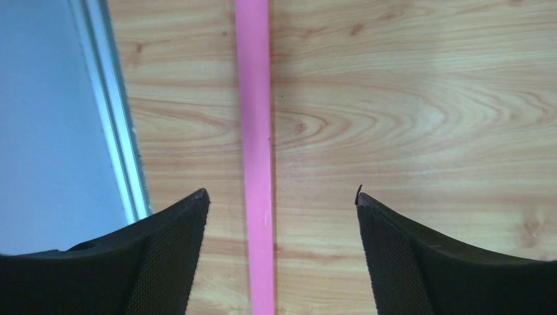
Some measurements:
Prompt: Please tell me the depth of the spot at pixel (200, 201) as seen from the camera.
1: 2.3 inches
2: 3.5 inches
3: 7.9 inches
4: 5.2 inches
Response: 4

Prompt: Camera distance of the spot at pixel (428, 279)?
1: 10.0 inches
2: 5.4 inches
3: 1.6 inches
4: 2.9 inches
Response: 4

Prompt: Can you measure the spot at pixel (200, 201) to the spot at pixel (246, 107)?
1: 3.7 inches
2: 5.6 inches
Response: 1

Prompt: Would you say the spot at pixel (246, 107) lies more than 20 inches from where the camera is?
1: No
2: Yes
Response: 1

